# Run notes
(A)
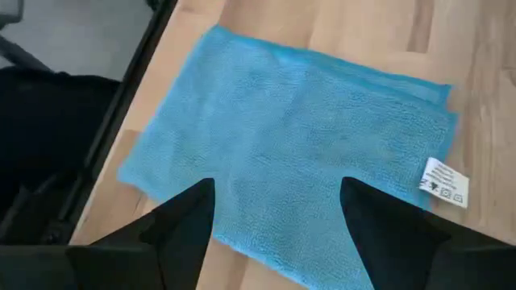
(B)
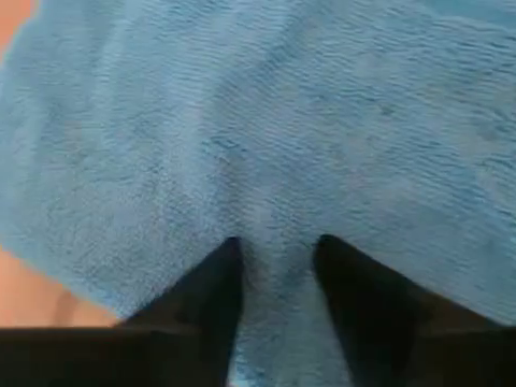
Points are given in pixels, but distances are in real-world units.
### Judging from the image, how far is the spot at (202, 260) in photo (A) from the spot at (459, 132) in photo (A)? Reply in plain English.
Straight-line distance, the spot at (202, 260) in photo (A) to the spot at (459, 132) in photo (A): 17.2 cm.

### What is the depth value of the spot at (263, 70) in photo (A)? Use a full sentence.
Looking through the camera, the spot at (263, 70) in photo (A) is about 20.5 cm away.

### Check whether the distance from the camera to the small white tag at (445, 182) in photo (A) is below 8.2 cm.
No

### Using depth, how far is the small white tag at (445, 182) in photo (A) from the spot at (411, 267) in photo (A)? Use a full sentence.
As the crow flies, the small white tag at (445, 182) in photo (A) to the spot at (411, 267) in photo (A) is 11.6 cm.

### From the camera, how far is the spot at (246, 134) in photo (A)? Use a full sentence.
The depth of the spot at (246, 134) in photo (A) is 19.2 cm.

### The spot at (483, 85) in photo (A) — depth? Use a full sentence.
Along the camera's viewing axis, the spot at (483, 85) in photo (A) is 16.9 cm out.

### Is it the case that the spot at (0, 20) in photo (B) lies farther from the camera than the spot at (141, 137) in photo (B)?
Yes

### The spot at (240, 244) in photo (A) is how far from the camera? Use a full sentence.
The camera is separated from the spot at (240, 244) in photo (A) by 16.9 cm.

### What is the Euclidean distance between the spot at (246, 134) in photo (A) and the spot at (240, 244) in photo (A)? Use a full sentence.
Between the spot at (246, 134) in photo (A) and the spot at (240, 244) in photo (A), the distance is 7.5 cm.

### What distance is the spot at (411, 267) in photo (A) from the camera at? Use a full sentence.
The distance between the lens and the spot at (411, 267) in photo (A) is 6.6 cm.

